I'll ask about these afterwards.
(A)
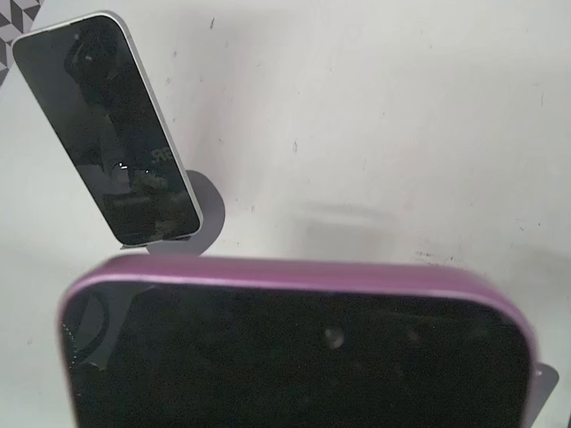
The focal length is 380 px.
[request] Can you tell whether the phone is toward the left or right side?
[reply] Left.
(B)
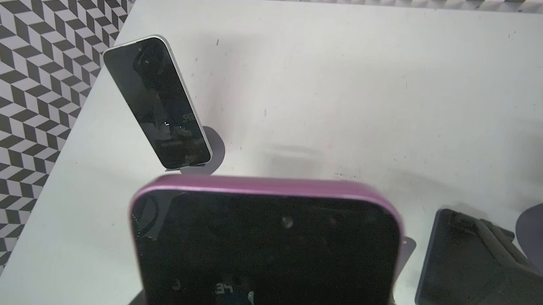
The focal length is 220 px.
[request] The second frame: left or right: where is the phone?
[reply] Left.
